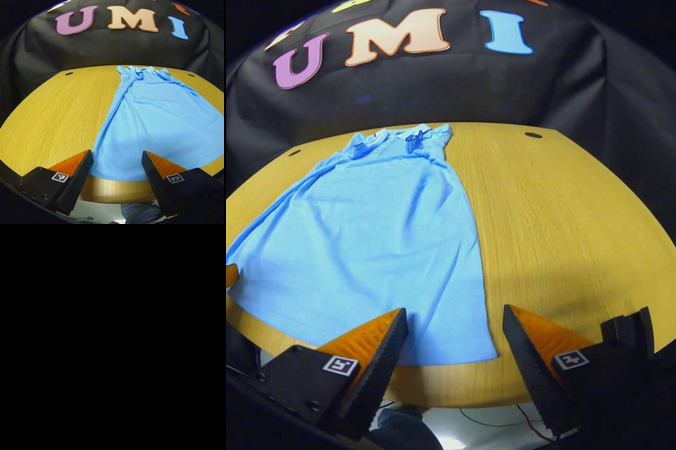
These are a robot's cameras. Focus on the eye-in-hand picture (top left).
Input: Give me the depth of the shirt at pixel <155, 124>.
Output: It's 18.8 cm away.
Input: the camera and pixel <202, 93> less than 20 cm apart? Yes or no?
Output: no
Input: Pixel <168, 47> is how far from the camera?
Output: 46.2 cm or so.
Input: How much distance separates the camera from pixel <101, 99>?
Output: That's 27.3 cm.
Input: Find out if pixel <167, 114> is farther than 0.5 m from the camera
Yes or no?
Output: no
